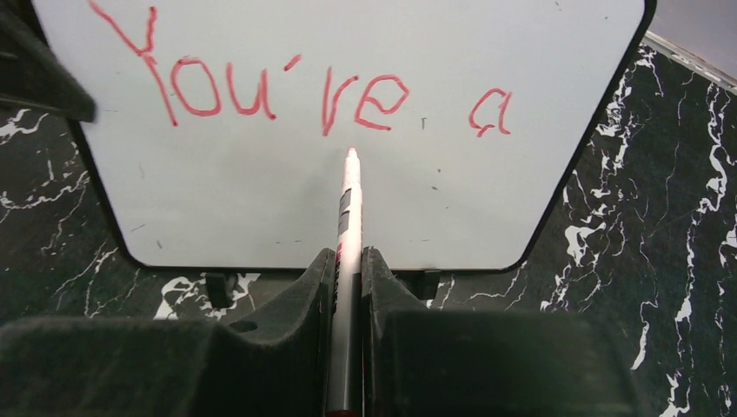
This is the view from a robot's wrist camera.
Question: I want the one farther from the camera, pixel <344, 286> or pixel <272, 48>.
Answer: pixel <272, 48>

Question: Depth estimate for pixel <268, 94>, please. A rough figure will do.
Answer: approximately 8 in

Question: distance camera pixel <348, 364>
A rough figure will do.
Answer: approximately 4 in

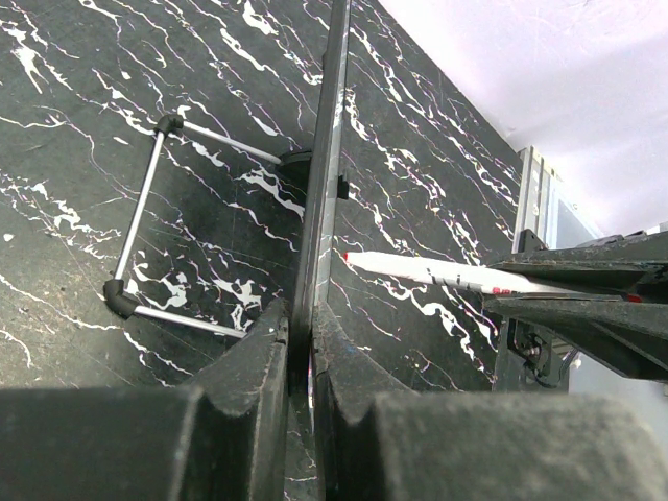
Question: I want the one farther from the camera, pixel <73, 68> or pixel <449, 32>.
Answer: pixel <449, 32>

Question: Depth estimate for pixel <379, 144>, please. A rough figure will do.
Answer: approximately 20 in

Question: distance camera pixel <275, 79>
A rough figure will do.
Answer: approximately 17 in

